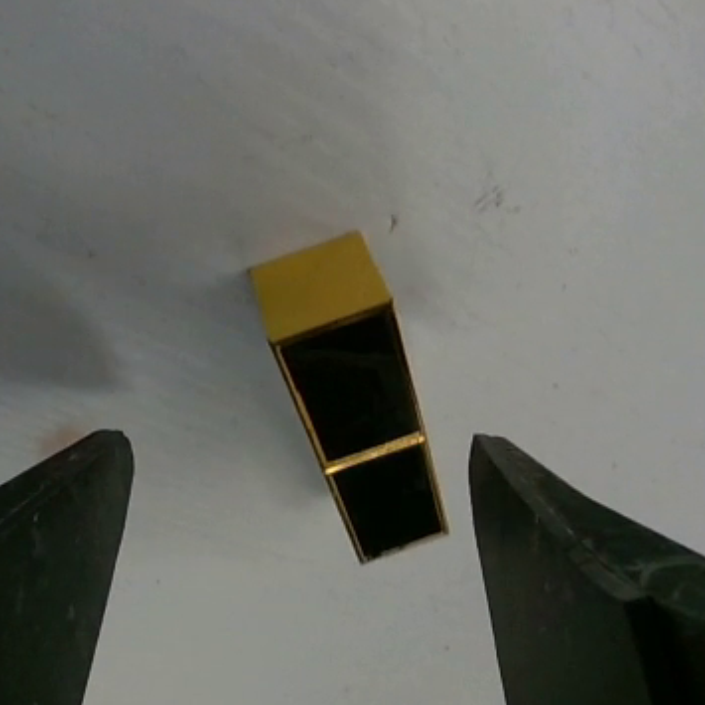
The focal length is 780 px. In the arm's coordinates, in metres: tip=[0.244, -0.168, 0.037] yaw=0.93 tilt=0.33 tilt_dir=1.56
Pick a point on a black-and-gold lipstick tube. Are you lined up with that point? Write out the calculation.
Black-and-gold lipstick tube: at (348, 400)
Going straight down, the gripper lands at: (268, 367)
Gap right in the picture ≈ 0.010 m
Gap up in the picture ≈ 0.008 m, ignoring height (the point only appears below the landing spot because of the viewpoint)
Picture right, in the arm's axes = (cos(yaw), sin(yaw)) = (cos(0.93), sin(0.93)) = (0.598, 0.802)
Picture up, in the arm's axes = (-sin(yaw), cos(yaw)) = (-0.802, 0.598)
Move = gap right × picture right + gap up × picture up = 0.010 × (0.598, 0.802) + 0.008 × (-0.802, 0.598) = (0.000, 0.013) m
New position = tip + move = (0.244, -0.168) + (0.000, 0.013) = (0.244, -0.155) m
Distance to move = √(0.000² + 0.013²) = 0.013 m
Lined up (within 0.02 m)? 0.013 < 0.02, so yes
